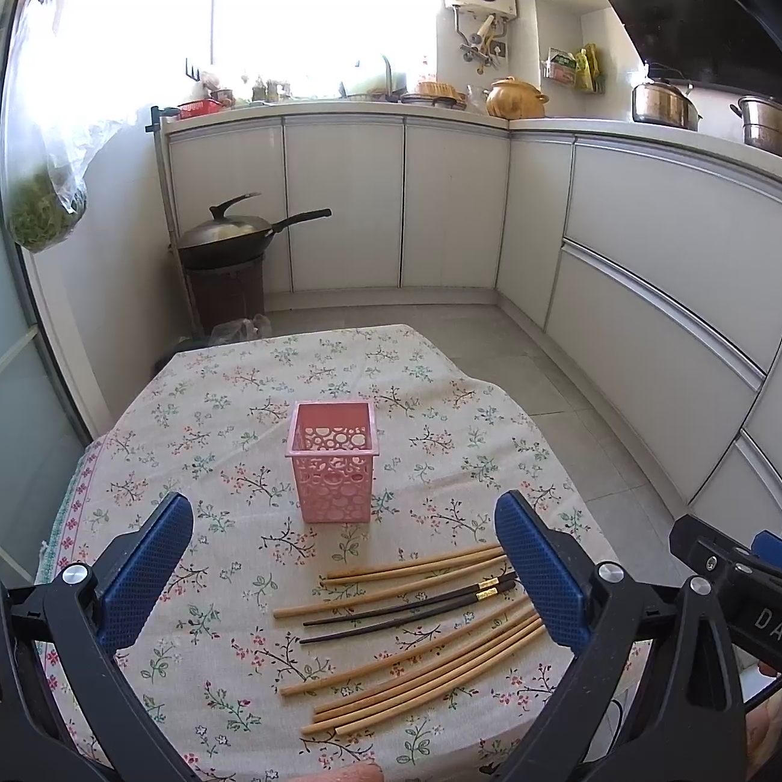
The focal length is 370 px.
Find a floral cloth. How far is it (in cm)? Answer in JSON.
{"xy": [204, 432], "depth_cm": 46.6}
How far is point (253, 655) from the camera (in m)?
0.244
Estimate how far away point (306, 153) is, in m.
1.032
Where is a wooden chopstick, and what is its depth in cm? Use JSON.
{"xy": [474, 625], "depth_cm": 26.0}
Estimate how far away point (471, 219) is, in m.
1.208
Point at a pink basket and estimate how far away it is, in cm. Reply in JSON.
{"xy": [328, 484], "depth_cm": 32.2}
